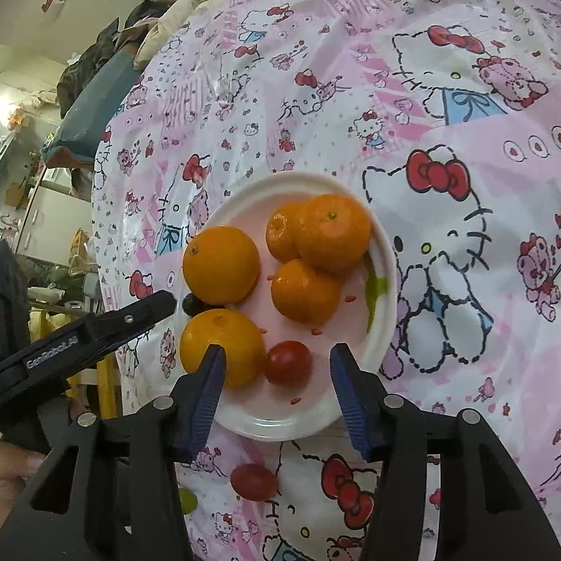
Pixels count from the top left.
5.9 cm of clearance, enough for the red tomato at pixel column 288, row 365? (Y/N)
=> Y
